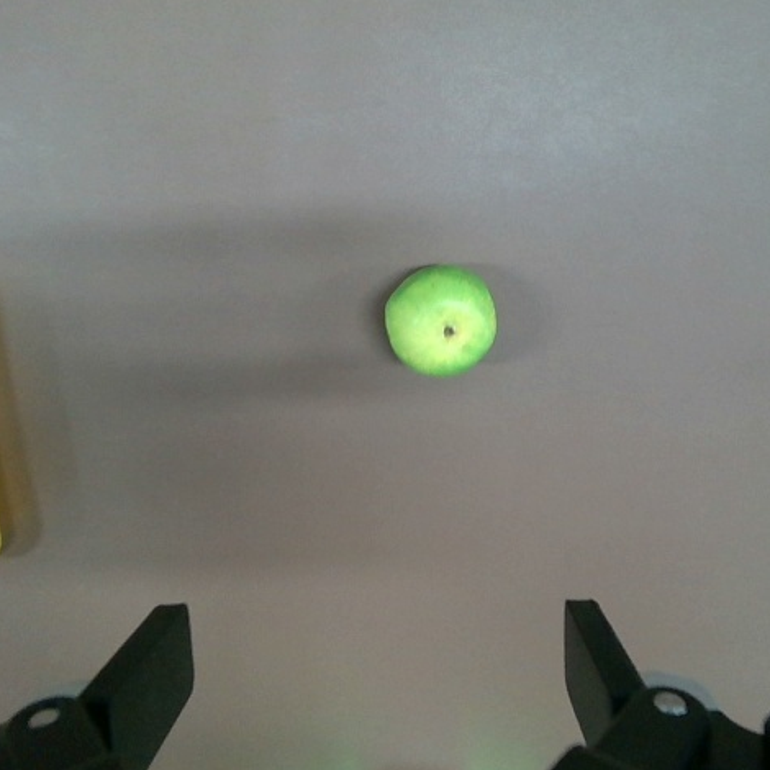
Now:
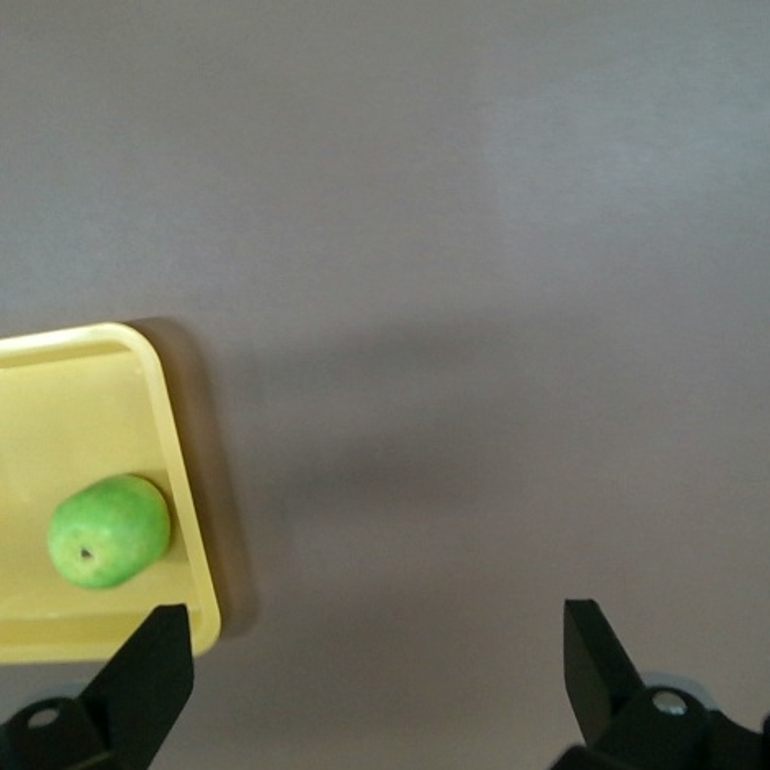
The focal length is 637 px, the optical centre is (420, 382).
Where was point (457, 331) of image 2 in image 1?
[234, 311]
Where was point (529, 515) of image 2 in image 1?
[287, 471]
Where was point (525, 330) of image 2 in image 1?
[292, 318]
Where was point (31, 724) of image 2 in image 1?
on the gripper
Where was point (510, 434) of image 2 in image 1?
[274, 403]
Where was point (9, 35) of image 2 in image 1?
out of view
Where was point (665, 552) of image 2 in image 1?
[394, 510]
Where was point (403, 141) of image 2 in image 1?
[196, 135]
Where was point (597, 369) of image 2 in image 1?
[350, 358]
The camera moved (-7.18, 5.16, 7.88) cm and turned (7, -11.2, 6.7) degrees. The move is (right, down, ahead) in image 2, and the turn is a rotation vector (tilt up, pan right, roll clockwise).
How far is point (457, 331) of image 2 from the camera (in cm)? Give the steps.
Same point in image 1: (234, 311)
Lens distortion: small
With the camera's turn undone = (234, 311) rotated by (-7, 11.2, -6.7) degrees = (362, 404)
Parallax in x = 362 − 457 = -95 px
Pixels from centre = 362 − 420 = -58 px
Depth = (focal length × move right − pixels from centre × move ahead) / parallax = (637 × (-7.18) − (-58) × 7.88) / (-95) = (-4573.66 − (-457.04)) / (-95) = -4116.62 / (-95) = 43.3 cm
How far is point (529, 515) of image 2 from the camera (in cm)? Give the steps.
Same point in image 1: (287, 471)
Lens distortion: small
With the camera's turn undone = (287, 471) rotated by (-7, 11.2, -6.7) degrees = (427, 557)
Parallax in x = 427 − 529 = -102 px
Pixels from centre = 427 − 420 = 7 px
Depth = (focal length × move right − pixels from centre × move ahead) / parallax = (637 × (-7.18) − 7 × 7.88) / (-102) = (-4573.66 − 55.16) / (-102) = -4628.82 / (-102) = 45.4 cm
